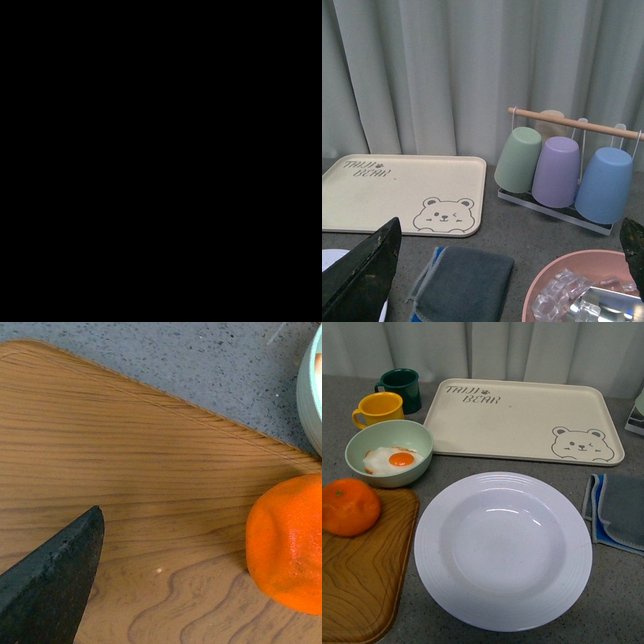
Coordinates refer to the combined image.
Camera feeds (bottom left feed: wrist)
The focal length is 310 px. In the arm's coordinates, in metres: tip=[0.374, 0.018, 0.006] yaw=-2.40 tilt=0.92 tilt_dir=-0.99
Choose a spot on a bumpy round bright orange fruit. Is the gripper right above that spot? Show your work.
Bumpy round bright orange fruit: at (306, 543)
Going straight down, the gripper lands at: (184, 547)
Offset right in the image ≈ 0.047 m
Offset up in the image ≈ -0.001 m
Image right, in the arm's axes = (cos(yaw), sin(yaw)) = (cos(-2.40), sin(-2.40)) = (-0.737, -0.675)
Image up, in the arm's axes = (-sin(yaw), cos(yaw)) = (0.675, -0.737)
Move = offset right × image right + offset up × image up = 0.047 × (-0.737, -0.675) + (-0.001) × (0.675, -0.737) = (-0.035, -0.031) m
Goal = tip + move = (0.374, 0.018) + (-0.035, -0.031) = (0.339, -0.013) m
Length of the move = √((-0.035)² + (-0.031)²) = 0.047 m
Lined up (within 0.02 m)? 0.047 ≥ 0.02, so no
